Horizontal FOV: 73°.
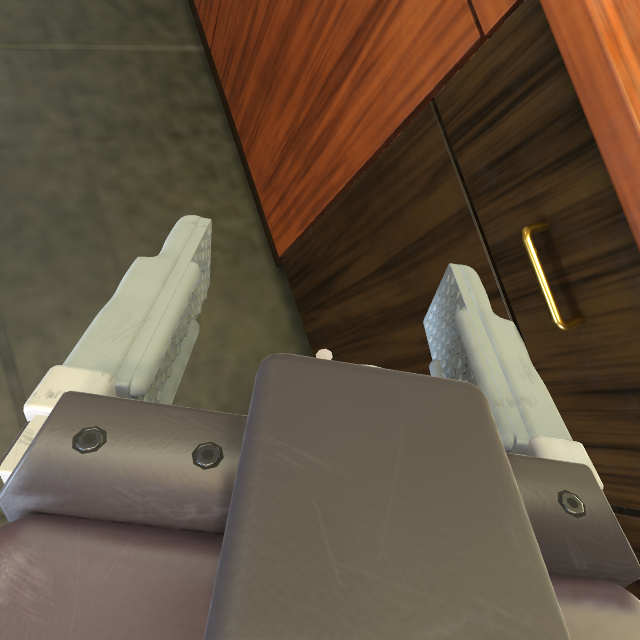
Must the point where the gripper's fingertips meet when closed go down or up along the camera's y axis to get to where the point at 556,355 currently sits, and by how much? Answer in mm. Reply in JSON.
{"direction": "down", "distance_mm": 62}

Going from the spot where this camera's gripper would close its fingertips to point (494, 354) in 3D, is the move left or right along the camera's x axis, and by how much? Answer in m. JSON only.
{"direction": "right", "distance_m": 0.045}

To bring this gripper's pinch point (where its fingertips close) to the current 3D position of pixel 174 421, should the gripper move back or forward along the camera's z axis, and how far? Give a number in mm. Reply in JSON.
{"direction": "back", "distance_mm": 87}

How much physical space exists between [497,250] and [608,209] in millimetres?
150

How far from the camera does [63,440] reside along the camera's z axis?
0.211 feet

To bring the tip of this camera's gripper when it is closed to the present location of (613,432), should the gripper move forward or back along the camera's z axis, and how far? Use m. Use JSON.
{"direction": "forward", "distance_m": 0.355}

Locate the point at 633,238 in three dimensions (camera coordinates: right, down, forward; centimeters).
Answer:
(32.0, -8.3, 44.0)

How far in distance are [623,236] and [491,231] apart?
0.167 metres

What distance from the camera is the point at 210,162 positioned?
1357mm

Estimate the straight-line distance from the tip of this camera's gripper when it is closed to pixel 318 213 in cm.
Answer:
87.1

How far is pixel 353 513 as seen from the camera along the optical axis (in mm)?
41

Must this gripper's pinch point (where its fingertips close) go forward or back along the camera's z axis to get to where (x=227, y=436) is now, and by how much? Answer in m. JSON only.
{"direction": "back", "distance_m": 0.087}

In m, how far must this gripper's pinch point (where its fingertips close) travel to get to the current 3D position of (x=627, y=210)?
0.407

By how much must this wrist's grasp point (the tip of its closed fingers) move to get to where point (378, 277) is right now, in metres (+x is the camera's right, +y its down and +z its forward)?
(0.114, -0.067, 0.695)

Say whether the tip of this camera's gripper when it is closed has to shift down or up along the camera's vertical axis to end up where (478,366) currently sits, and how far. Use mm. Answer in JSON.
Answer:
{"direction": "down", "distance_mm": 29}

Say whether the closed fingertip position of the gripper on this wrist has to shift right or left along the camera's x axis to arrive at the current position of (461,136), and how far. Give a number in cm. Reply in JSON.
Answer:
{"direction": "right", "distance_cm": 19.2}

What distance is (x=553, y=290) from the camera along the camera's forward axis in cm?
53.2

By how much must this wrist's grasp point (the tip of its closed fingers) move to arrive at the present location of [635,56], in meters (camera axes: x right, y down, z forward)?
(0.303, -0.238, 0.259)

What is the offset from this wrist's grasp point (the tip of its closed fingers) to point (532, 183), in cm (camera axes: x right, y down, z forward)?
(25.4, -14.8, 36.3)

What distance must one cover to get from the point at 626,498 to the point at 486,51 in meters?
0.568
